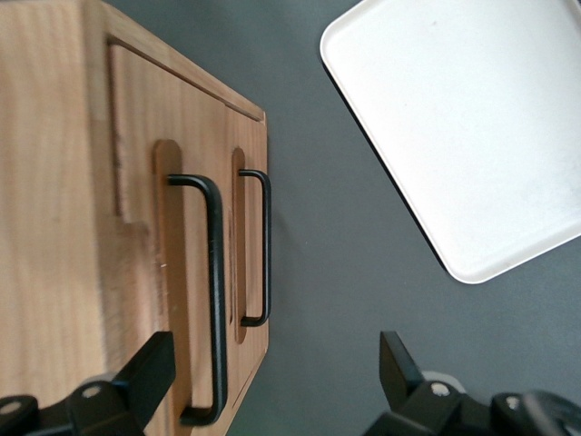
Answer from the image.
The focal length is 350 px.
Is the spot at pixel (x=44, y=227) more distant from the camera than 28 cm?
no
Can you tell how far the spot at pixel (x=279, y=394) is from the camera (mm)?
The camera is 537 mm from the spot at pixel (x=279, y=394).
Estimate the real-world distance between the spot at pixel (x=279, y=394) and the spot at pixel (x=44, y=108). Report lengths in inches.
The distance is about 19.8 in.
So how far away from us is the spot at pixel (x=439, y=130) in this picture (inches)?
The camera is 17.4 in from the spot at pixel (x=439, y=130).
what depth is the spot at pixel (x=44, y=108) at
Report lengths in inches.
It's about 6.4 in away.
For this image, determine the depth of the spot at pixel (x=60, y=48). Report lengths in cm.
Its depth is about 15.7 cm.
